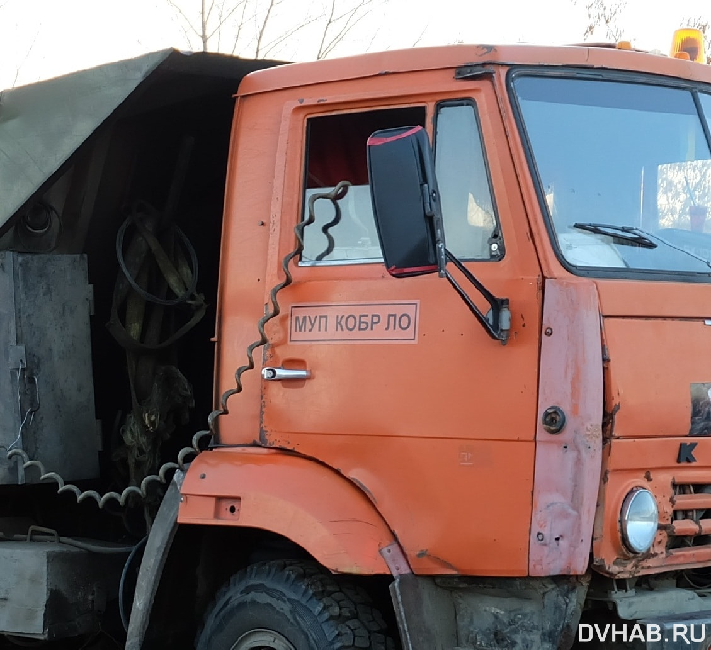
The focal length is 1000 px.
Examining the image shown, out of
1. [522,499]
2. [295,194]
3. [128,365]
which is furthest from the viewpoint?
[128,365]

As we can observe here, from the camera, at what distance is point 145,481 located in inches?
163

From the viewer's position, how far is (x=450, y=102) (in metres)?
3.47

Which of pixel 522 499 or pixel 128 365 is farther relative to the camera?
pixel 128 365

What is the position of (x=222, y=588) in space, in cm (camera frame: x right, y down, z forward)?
(-50, 99, 376)

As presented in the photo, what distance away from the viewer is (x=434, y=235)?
304 cm

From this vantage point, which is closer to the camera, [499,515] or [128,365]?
[499,515]

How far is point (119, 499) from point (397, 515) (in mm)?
1422

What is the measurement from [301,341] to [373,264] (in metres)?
0.39

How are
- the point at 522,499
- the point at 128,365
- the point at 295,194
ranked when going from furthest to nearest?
the point at 128,365 → the point at 295,194 → the point at 522,499

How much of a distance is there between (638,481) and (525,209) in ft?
3.09

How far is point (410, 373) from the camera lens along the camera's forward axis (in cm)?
335

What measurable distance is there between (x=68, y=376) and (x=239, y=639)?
1.57m

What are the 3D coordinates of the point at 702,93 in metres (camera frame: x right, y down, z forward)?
(1.30, -0.87, 3.74)

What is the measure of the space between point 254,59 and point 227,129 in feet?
1.83

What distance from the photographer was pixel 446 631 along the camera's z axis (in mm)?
3279

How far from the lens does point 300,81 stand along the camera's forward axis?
149 inches

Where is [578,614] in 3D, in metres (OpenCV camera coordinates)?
(0.70, 0.91, 3.14)

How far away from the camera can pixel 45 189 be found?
4.29 m

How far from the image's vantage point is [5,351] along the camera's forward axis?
4.33 m

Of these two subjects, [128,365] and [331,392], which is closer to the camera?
[331,392]

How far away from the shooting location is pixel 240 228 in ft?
12.9

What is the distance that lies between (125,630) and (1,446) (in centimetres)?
99
